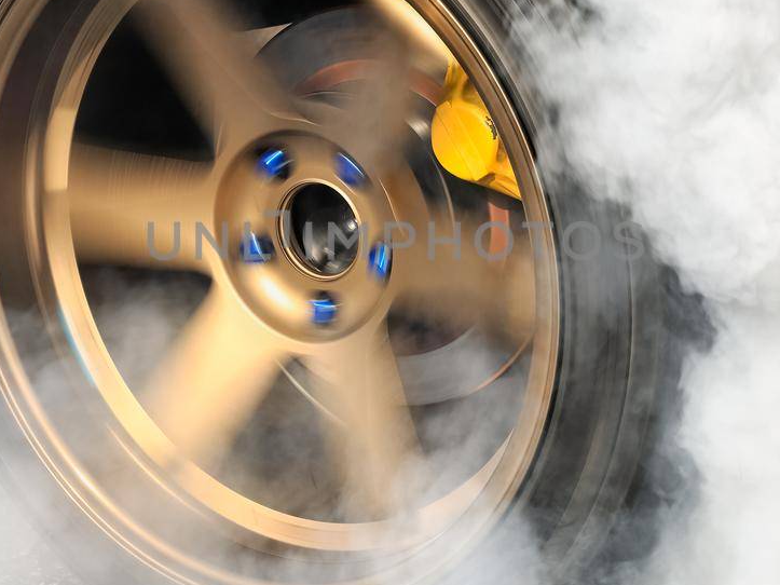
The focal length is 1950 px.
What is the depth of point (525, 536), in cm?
113.3
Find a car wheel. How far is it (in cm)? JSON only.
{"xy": [276, 220], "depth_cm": 131.5}
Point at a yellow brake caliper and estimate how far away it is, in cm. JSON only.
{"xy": [469, 137], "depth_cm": 122.8}
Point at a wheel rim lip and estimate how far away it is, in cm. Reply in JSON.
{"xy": [100, 359], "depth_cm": 137.9}
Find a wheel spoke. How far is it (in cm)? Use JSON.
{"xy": [209, 51], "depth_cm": 133.0}
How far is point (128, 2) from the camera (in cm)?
131.4
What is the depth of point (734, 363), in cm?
112.4
